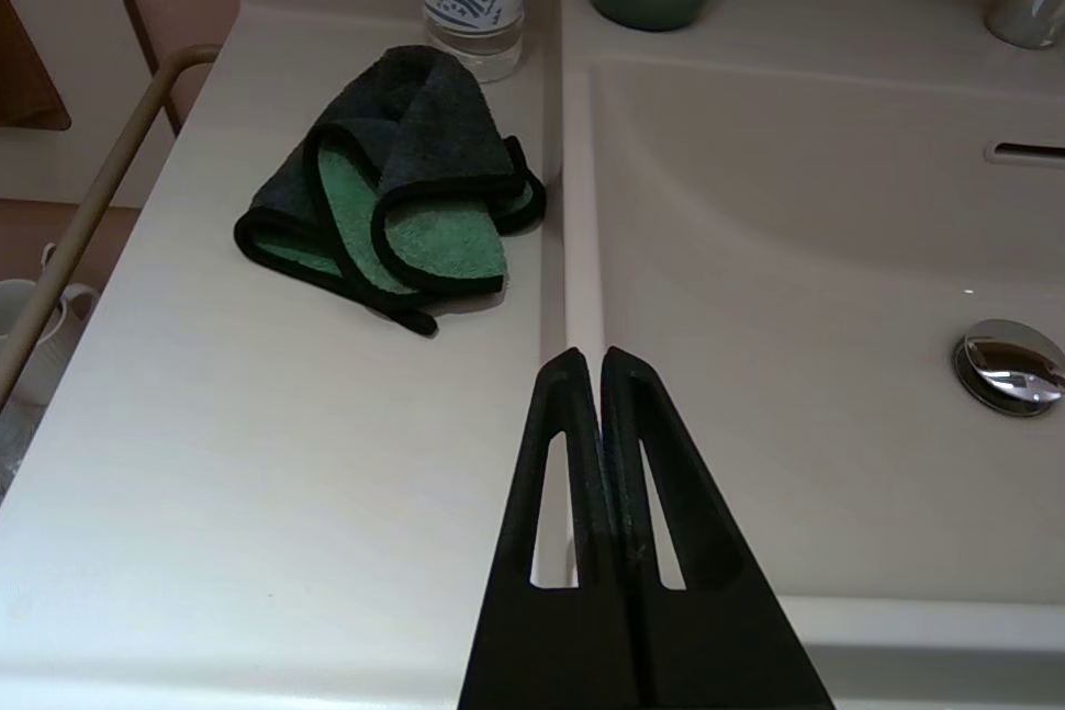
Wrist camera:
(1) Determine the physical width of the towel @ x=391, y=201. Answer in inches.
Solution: About 5.0 inches.
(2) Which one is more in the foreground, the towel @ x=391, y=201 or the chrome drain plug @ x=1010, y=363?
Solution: That's the towel.
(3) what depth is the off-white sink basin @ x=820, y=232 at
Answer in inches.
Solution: Somewhere near 18.8 inches.
